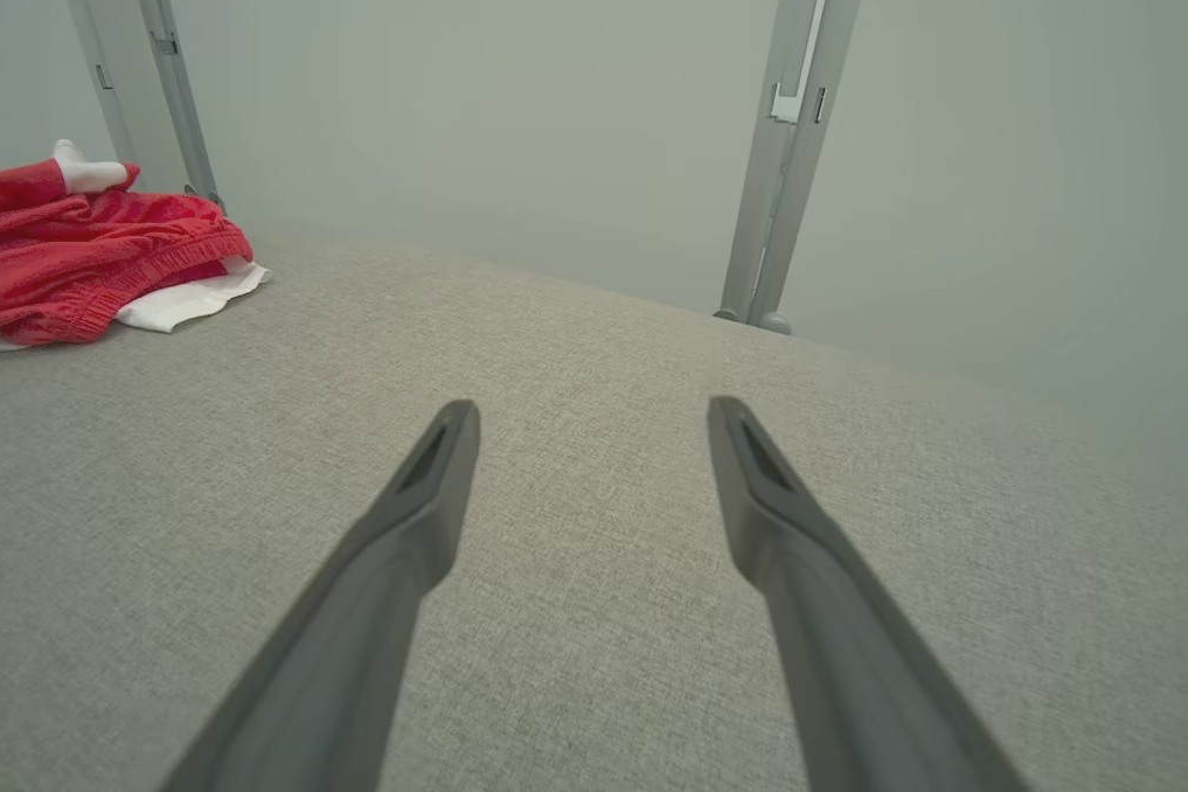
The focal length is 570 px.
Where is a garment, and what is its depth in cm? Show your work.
Location: (35, 266)
Edge pixels: (28, 166), (42, 345)
Apparent size = sqrt((42 - 28)**2 + (345 - 166)**2) = 180 px
Physical size ~ 10.7 cm
Depth = focal length * physical size / apparent size = 570 * 10.7 / 180 = 33.9 cm
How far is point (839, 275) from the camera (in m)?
0.621
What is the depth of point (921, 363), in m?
0.621
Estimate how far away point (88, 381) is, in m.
0.303
